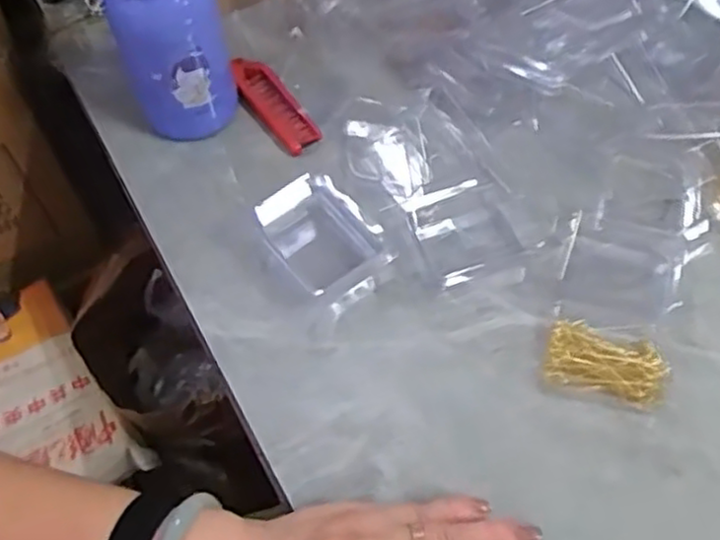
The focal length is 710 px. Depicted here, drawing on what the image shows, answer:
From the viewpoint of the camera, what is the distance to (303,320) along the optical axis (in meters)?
0.471

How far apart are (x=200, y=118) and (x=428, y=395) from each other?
0.893 ft

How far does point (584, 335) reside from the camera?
1.464 feet

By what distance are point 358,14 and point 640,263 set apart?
1.012 feet

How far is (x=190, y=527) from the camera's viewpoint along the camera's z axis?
36.6cm

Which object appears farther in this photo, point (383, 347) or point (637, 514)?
point (383, 347)

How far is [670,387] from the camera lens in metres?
0.432

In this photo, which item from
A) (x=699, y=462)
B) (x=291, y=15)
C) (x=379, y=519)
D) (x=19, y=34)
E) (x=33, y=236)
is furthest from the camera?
(x=19, y=34)

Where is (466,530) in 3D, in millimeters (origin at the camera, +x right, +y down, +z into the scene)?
(55, 134, 366)

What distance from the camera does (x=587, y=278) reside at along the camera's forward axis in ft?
1.564

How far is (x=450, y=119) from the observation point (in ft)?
1.794

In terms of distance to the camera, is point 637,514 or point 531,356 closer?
point 637,514

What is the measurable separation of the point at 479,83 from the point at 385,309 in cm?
19.8

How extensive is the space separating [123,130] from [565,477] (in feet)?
1.361

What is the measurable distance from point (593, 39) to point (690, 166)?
12.0 centimetres

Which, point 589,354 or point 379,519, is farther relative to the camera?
point 589,354

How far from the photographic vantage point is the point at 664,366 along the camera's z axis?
1.419 ft

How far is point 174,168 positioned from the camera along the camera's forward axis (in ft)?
1.780

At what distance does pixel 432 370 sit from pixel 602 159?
0.218m

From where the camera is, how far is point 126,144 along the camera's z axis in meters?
0.561

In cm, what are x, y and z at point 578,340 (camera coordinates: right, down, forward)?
(13.7, 4.4, 44.5)

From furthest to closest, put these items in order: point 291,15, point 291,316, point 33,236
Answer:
point 33,236 > point 291,15 > point 291,316

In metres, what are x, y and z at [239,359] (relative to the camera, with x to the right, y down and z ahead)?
(-0.078, 0.058, 0.461)
